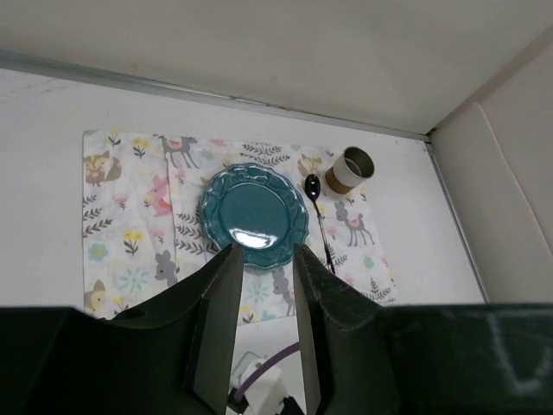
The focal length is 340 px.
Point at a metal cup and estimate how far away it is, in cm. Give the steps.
Position in the image: (352, 169)
Opposite edges: (332, 189), (367, 154)
Apparent size = sqrt((367 - 332)^2 + (189 - 154)^2) = 49 px
Real size ≈ 10.2 cm
Distance from the camera = focal length * real size / apparent size = 340 * 10.2 / 49 = 70.8 cm
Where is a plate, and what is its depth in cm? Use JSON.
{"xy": [252, 207], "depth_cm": 62.1}
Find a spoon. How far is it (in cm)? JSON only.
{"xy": [312, 186], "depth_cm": 69.0}
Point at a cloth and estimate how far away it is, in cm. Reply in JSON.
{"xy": [144, 241], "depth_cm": 52.0}
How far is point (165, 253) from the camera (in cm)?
52.5
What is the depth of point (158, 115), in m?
0.625
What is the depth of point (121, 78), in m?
0.625
